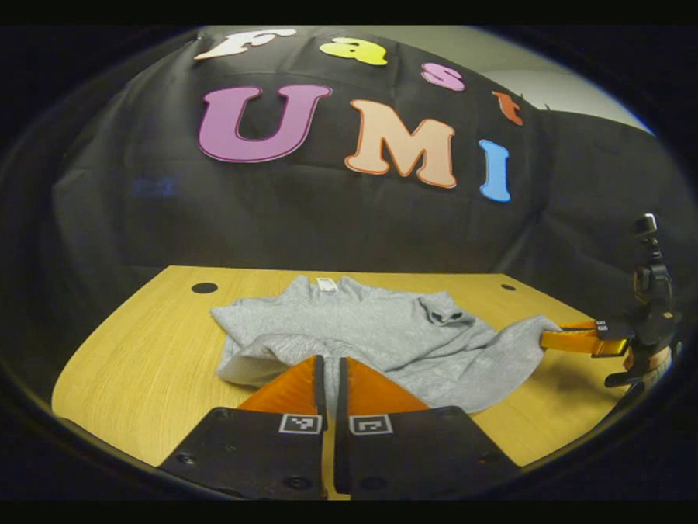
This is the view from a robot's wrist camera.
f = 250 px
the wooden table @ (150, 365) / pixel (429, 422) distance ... 305 mm
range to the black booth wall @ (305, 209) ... 569 mm
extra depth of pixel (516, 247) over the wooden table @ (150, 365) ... 528 mm
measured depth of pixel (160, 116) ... 352 mm
